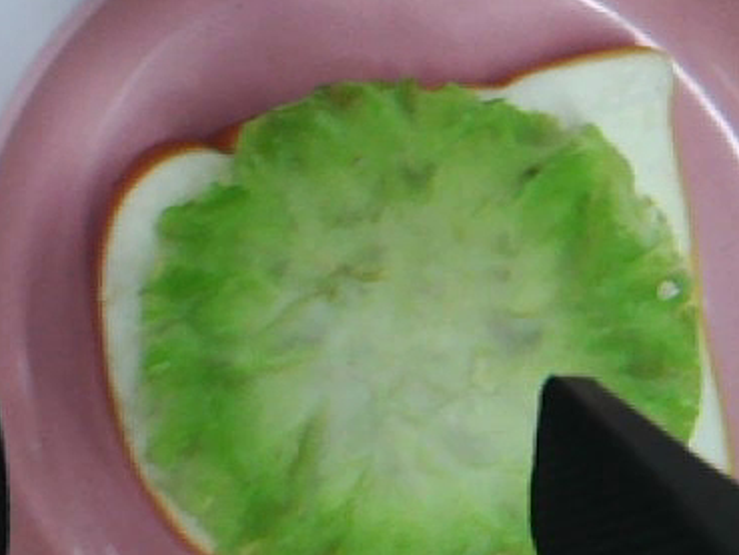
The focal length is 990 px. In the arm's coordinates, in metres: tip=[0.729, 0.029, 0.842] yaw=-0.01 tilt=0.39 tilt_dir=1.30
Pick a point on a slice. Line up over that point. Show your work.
Slice: pixel (343, 299)
Going straight down, the gripper lands at: (211, 354)
Gap right in the image: about 0.027 m
Gap up in the image: about 0.011 m
Image right, in the arm's axes = (cos(yaw), sin(yaw)) = (cos(-0.01), sin(-0.01)) = (1.000, -0.010)
Image up, in the arm's axes = (-sin(yaw), cos(yaw)) = (0.010, 1.000)
Move = gap right * image right + gap up * image up = 0.027 * (1.000, -0.010) + 0.011 * (0.010, 1.000) = (0.027, 0.011) m
Target = tip + move = (0.729, 0.029) + (0.027, 0.011) = (0.756, 0.040) m
Length of the move = sqrt(0.027^2 + 0.011^2) = 0.029 m
Lined up to begin with (within 0.02 m)? 0.029 >= 0.02, so no
